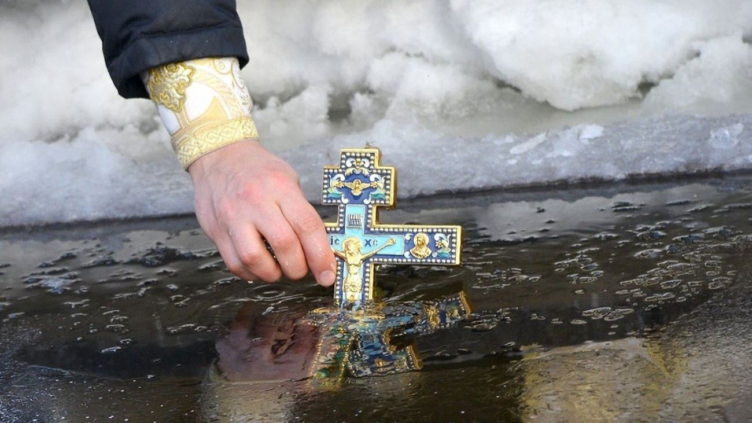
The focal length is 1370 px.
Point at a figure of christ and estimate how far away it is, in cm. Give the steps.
Location: (356, 262)
Endpoints: (347, 299), (360, 239)
Size in pixels = √((360 − 347)² + (299 − 239)²) = 61 px
True size ≈ 4.6 cm
Distance = focal length × true size / size in pixels = 1370 × 4.6 / 61 = 103.3 cm
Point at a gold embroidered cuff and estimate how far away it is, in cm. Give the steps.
Location: (202, 105)
Endpoints: (158, 66), (243, 140)
Size in pixels = √((243 − 158)² + (140 − 66)²) = 113 px
True size ≈ 8.6 cm
Distance = focal length × true size / size in pixels = 1370 × 8.6 / 113 = 104.3 cm
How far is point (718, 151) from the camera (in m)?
1.388
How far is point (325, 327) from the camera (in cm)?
101.4
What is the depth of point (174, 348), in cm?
102.1
